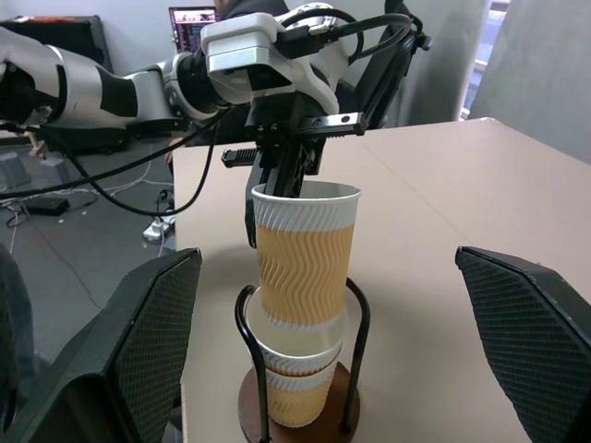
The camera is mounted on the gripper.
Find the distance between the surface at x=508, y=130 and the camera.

Somewhere near 90.5 centimetres.

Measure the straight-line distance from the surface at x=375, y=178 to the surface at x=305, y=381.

About 48.4 centimetres apart.

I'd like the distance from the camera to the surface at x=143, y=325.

Looks like 6.6 centimetres.

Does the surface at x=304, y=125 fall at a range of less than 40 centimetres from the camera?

yes

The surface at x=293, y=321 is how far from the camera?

Close to 22.0 centimetres.

